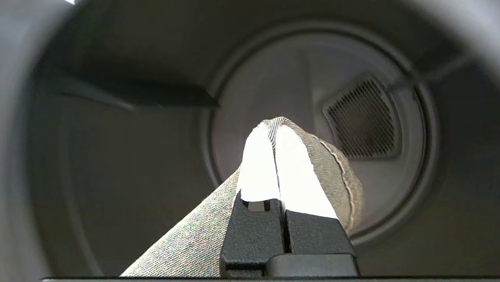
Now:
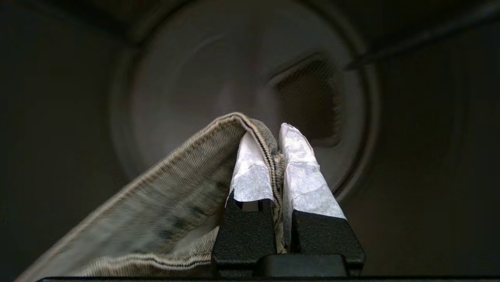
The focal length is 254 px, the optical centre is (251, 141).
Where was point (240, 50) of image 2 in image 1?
[295, 83]
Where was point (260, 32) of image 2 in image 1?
[310, 65]
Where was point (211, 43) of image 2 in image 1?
[271, 82]
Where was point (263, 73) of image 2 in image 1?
[318, 99]
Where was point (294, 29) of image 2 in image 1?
[341, 57]
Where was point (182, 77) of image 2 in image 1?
[251, 113]
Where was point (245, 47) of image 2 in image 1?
[299, 80]
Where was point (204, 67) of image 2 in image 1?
[267, 102]
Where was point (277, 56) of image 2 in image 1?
[329, 83]
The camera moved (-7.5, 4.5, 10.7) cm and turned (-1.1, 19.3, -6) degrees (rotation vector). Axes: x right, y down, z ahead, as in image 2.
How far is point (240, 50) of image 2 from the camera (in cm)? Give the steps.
Match in image 1: (295, 83)
Lens distortion: small
Without the rotation = (295, 83) rotated by (1.1, -19.3, 6) degrees = (215, 79)
Shift in y = 79 − 50 = 29 px
Pixels from centre = 79 − 141 = -62 px
Depth = (focal length × move down − pixels from centre × move ahead) ÷ shift = (254 × 4.5 − (-62) × 10.7) ÷ 29 = (1143 − (-663.4)) ÷ 29 = 1806.4 ÷ 29 = 62.3 cm
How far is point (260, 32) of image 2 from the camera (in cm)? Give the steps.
Match in image 1: (310, 65)
Lens distortion: small
Without the rotation = (310, 65) rotated by (1.1, -19.3, 6) degrees = (231, 64)
Shift in y = 64 − 32 = 32 px
Pixels from centre = 64 − 141 = -77 px
Depth = (focal length × move down − pixels from centre × move ahead) ÷ shift = (254 × 4.5 − (-77) × 10.7) ÷ 32 = (1143 − (-823.9)) ÷ 32 = 1966.9 ÷ 32 = 61.5 cm
